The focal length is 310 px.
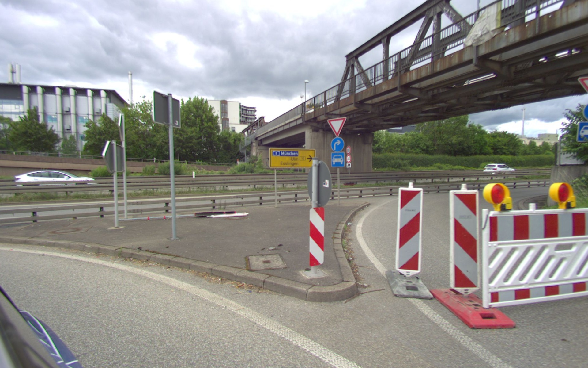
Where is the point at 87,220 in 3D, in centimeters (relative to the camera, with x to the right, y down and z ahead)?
(-619, 113, 938)

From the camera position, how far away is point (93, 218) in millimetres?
10023

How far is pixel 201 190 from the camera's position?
1812 cm

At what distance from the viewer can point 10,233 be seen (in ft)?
24.9

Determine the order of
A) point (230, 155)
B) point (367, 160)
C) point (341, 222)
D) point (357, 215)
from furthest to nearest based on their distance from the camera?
point (230, 155) → point (367, 160) → point (357, 215) → point (341, 222)

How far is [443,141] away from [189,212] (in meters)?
77.2

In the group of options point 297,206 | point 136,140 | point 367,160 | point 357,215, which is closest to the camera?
point 357,215

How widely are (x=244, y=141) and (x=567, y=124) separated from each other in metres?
53.3

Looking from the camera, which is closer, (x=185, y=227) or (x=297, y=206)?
(x=185, y=227)

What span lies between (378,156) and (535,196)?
49.1 m

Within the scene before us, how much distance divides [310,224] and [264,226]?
4.00 feet

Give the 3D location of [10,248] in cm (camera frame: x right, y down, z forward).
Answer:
(-598, 136, 655)

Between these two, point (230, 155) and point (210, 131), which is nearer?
point (210, 131)

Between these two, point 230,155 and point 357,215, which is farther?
point 230,155

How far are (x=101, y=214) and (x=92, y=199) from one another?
5646mm

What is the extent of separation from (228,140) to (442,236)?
52.6m

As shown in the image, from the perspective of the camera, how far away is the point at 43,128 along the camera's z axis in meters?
41.4

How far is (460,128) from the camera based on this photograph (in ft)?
239

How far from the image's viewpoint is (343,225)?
794 cm

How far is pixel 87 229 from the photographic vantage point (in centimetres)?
801

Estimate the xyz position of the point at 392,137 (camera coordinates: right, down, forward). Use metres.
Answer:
(25.16, -10.89, 74.80)

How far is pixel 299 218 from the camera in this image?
9.02 meters

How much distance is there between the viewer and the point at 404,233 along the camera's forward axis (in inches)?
300
